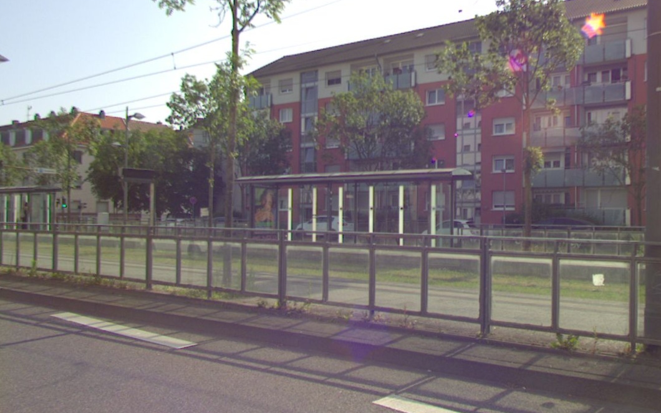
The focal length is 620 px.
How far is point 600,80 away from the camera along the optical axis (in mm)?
40010

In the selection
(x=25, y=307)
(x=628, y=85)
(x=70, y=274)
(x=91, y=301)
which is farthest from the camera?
(x=628, y=85)

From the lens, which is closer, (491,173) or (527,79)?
(527,79)

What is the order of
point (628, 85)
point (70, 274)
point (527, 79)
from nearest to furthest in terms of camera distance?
point (70, 274) < point (527, 79) < point (628, 85)

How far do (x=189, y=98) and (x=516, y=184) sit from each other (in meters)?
25.0

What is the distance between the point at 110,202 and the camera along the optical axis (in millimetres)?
72221

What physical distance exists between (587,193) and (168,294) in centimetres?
3670

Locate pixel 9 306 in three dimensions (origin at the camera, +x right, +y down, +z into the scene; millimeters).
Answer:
(-4937, 1502, 10124)

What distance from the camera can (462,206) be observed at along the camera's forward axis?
4560cm

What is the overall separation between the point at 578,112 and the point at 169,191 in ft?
148

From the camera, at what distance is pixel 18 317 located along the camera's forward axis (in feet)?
29.4

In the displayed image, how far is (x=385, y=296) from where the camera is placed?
348 inches

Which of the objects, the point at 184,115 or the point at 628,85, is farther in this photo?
the point at 628,85

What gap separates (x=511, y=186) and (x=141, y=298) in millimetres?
36934

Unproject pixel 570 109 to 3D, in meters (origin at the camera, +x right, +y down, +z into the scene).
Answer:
(16.03, -6.30, 40.22)

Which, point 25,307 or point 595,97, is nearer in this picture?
point 25,307

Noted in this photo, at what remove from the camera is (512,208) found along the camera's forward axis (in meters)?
43.3

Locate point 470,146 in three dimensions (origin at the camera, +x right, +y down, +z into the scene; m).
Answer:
(11.07, -4.55, 48.15)

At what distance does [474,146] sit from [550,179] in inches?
355

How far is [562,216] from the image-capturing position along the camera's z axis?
38276 millimetres

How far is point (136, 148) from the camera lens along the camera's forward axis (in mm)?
54967

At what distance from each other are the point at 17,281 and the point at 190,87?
655 inches

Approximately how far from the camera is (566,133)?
1572 inches
